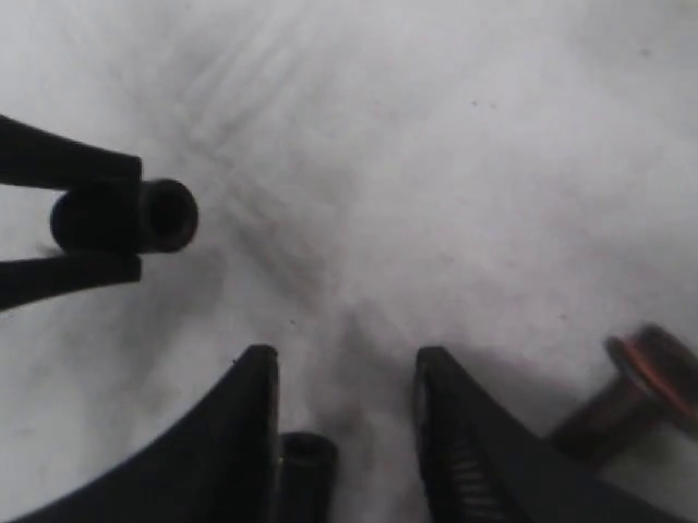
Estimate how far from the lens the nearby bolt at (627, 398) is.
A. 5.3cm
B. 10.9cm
B
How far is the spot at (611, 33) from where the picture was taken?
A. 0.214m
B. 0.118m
B
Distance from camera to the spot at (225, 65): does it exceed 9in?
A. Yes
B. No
B
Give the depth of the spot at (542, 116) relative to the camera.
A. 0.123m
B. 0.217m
A
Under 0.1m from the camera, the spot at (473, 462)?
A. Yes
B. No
A
